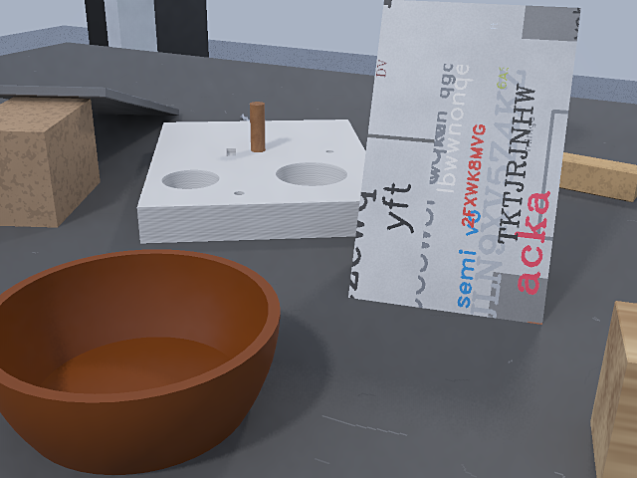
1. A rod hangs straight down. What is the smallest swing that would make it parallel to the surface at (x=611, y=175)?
0°
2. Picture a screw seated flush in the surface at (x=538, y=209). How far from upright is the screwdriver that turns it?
66°
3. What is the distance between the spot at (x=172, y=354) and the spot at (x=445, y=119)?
0.145 m
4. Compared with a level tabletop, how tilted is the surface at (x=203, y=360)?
0°
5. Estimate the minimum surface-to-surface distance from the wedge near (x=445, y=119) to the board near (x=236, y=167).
0.014 m
